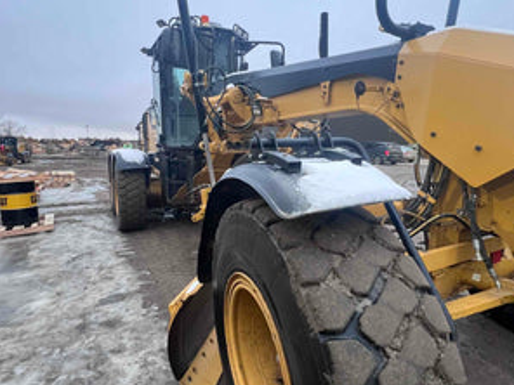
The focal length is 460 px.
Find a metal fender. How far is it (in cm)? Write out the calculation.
Pixel: (296, 193)
Edge pixels: (205, 214), (388, 176)
Size in pixels = sqrt((388 - 205)^2 + (214 - 176)^2) = 187 px
Actual size ≈ 58.3 cm
Depth = focal length * actual size / size in pixels = 460 * 58.3 / 187 = 143.4 cm
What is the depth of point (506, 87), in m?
1.79
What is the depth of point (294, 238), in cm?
138.0
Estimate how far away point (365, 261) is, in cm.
133.8
